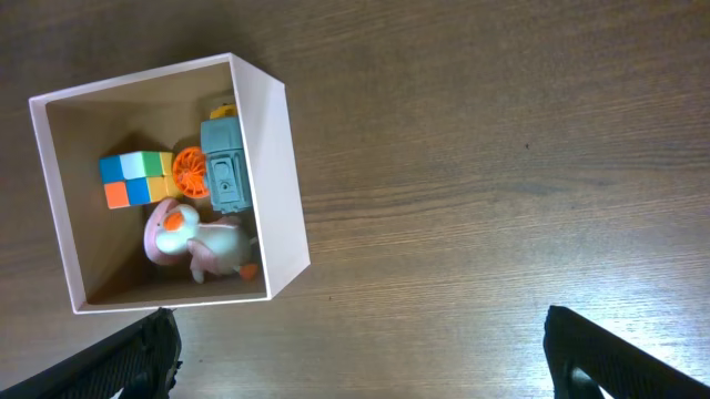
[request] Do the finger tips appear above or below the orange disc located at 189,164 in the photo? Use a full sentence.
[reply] The finger tips appear below the orange disc located at 189,164 in the photo.
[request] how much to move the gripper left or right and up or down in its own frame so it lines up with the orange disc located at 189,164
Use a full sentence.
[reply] In the gripper's own frame, pointing the fingers straight at the orange disc located at 189,164 calls for a shift of 6.4 in to the left and 1.8 in down.
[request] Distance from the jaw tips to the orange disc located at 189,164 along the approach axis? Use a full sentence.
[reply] The axial distance from the jaws to the orange disc located at 189,164 is 10.4 in.
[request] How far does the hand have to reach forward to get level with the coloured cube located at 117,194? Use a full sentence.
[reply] The approach depth from the fingertips to the coloured cube located at 117,194 is about 9.6 in.
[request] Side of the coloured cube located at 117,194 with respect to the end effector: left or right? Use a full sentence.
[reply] With respect to the fingers, the coloured cube located at 117,194 is located on the left.
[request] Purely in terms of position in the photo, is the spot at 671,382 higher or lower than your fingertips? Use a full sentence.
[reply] The spot at 671,382 is lower in the photo.
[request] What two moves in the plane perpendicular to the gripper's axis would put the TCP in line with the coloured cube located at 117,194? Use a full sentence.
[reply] To line the gripper up with the coloured cube located at 117,194 in its own frame, it should move 9.0 in to the left and 2.7 in down.
